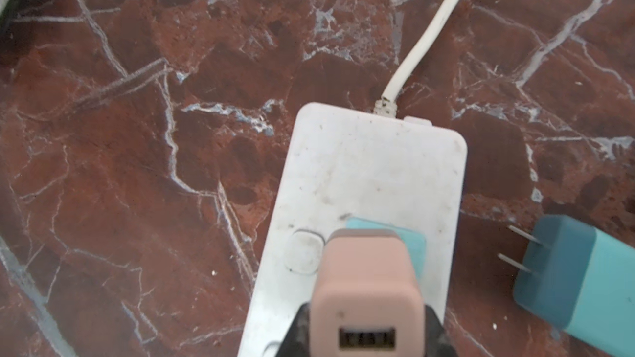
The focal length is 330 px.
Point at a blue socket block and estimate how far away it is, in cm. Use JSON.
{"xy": [594, 286], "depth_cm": 13.3}
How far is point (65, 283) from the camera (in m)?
0.17
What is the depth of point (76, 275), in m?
0.17
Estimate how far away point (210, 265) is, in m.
0.17
